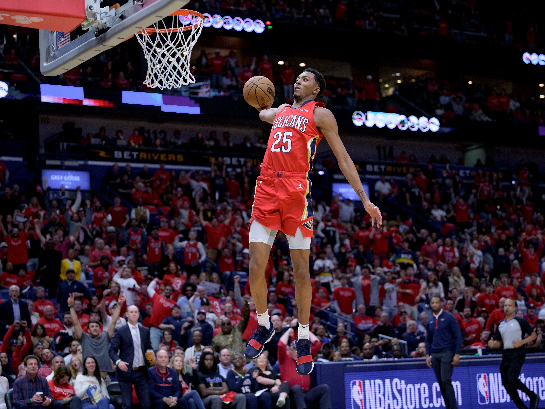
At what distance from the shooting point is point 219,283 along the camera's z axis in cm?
1547

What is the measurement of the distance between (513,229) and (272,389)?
44.6ft

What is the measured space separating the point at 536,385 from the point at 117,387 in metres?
8.54

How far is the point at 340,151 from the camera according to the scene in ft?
17.7

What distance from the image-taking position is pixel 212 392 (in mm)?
11305

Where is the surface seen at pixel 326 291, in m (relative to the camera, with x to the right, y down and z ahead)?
(1.34, 2.14, 16.76)

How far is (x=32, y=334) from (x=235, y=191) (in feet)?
32.3

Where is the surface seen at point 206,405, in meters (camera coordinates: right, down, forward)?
(-1.10, 3.33, 11.25)

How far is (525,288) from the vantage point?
18651mm

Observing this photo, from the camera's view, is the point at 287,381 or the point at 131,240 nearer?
the point at 287,381

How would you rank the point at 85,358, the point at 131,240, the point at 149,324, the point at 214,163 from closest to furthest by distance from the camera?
the point at 85,358, the point at 149,324, the point at 131,240, the point at 214,163

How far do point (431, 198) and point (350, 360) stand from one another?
13.0m

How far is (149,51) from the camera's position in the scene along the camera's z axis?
7.64m

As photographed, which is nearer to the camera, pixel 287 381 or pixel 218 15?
pixel 287 381

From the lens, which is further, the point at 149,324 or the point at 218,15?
the point at 218,15

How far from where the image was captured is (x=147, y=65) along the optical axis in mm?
19581

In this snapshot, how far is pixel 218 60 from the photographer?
934 inches

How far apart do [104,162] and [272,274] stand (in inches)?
298

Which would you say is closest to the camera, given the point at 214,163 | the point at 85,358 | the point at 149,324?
the point at 85,358

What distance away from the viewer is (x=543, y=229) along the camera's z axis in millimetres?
23436

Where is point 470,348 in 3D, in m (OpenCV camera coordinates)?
(4.10, 2.97, 14.04)

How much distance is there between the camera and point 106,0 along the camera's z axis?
6.62m

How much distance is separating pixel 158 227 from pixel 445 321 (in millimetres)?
8384
